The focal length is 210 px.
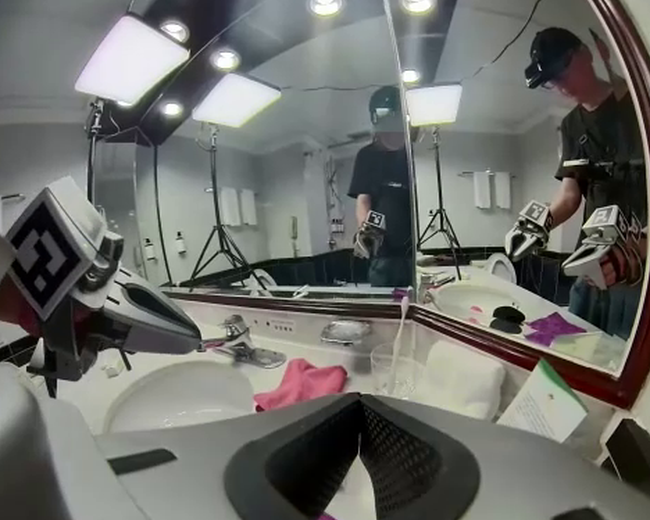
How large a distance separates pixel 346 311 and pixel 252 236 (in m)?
1.94

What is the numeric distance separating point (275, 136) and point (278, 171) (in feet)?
1.18

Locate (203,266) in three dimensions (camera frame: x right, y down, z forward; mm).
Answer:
(-671, 25, 1108)

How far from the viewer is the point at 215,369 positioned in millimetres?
479

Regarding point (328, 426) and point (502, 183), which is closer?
point (328, 426)

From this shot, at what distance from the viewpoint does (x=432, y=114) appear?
3.530 ft

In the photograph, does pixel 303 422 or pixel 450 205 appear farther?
pixel 450 205

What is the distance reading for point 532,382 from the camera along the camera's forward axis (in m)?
0.14

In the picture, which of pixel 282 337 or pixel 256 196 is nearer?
pixel 282 337

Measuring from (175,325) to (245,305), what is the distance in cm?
46.2

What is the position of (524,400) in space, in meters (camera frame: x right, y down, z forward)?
(0.223, 0.156, 0.138)

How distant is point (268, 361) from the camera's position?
19.15 inches

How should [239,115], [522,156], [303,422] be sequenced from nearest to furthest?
[303,422], [239,115], [522,156]

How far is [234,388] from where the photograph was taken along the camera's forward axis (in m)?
0.40

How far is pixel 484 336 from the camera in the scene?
23.9cm

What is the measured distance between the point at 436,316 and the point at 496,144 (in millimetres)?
2360

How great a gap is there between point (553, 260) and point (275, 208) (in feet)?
9.07

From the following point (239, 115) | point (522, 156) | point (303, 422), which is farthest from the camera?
point (522, 156)

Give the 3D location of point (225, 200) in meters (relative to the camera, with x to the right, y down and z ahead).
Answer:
(-0.923, -0.560, 1.899)

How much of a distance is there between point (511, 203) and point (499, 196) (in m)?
0.16

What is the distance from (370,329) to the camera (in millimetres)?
418

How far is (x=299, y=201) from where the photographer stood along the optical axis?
7.105 feet

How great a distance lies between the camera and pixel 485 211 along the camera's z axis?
171.2cm
